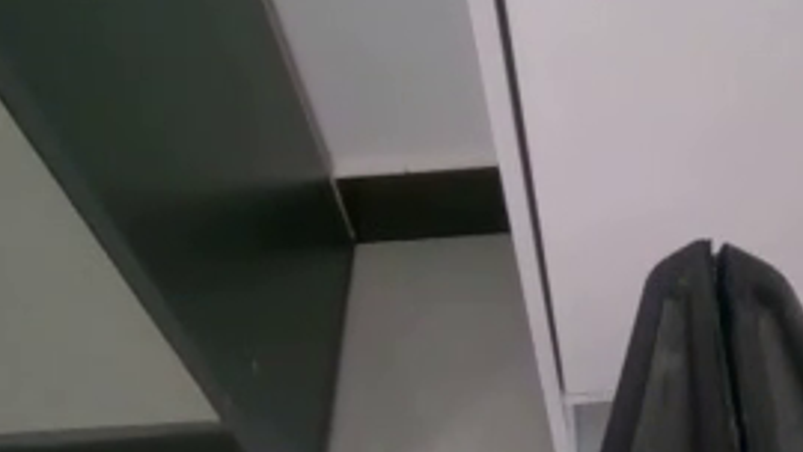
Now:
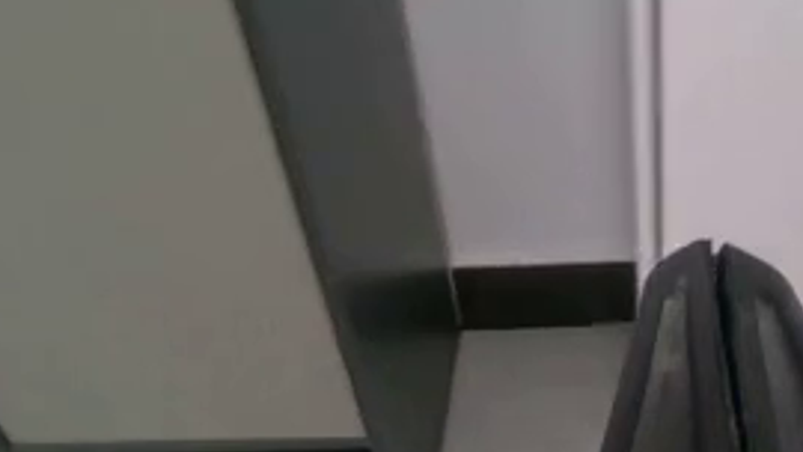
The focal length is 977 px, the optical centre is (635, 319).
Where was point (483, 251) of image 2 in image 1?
[367, 159]
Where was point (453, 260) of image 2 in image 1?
[335, 169]
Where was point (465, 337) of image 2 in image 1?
[360, 252]
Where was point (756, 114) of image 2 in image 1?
[650, 52]
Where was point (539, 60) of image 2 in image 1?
out of view
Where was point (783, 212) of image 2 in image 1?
[693, 165]
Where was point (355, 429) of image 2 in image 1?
[210, 412]
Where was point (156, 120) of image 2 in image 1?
out of view
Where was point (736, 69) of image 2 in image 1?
out of view
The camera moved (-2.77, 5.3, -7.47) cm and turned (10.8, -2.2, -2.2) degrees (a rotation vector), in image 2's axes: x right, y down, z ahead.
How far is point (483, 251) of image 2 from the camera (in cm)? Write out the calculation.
In image 1: (367, 159)
Lens distortion: small
With the camera's turn undone = (367, 159) rotated by (-10.8, 2.2, 2.2) degrees = (413, 336)
Disparity in y = 336 - 251 = 85 px
Pixels from centre = 336 - 319 = 17 px
Depth = (focal length * move down - pixels from centre * move ahead) / disparity = (977 * 5.3 - 17 * (-7.47)) / 85 = (5178.1 - (-126.99)) / 85 = 5305.09 / 85 = 62.4 cm
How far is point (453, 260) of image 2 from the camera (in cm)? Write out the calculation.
In image 1: (335, 169)
Lens distortion: small
With the camera's turn undone = (335, 169) rotated by (-10.8, 2.2, 2.2) degrees = (381, 345)
Disparity in y = 345 - 260 = 85 px
Pixels from centre = 345 - 319 = 26 px
Depth = (focal length * move down - pixels from centre * move ahead) / disparity = (977 * 5.3 - 26 * (-7.47)) / 85 = (5178.1 - (-194.22)) / 85 = 5372.32 / 85 = 63.2 cm
